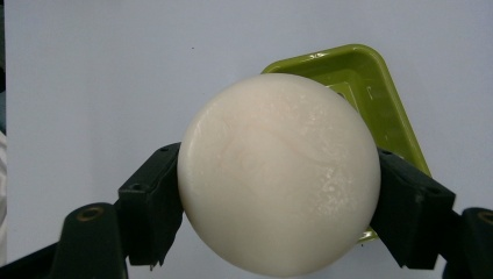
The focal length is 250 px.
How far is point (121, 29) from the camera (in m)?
0.24
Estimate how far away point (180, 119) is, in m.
0.21
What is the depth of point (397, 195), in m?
0.07
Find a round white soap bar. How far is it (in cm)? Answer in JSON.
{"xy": [279, 166], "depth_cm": 7.1}
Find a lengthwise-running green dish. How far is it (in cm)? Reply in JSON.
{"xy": [348, 66], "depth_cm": 19.1}
